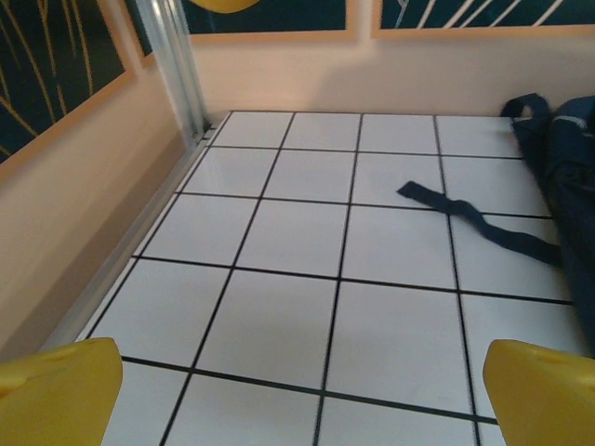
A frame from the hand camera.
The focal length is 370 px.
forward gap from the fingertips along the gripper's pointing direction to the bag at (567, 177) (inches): 9.4
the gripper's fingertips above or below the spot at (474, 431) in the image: above
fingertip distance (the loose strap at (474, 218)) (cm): 31.3
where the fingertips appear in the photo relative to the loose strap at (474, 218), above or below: below
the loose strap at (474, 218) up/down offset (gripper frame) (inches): down: 3.1
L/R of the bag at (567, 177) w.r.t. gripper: right
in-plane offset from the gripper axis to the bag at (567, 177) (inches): right: 9.3 / down: 1.3
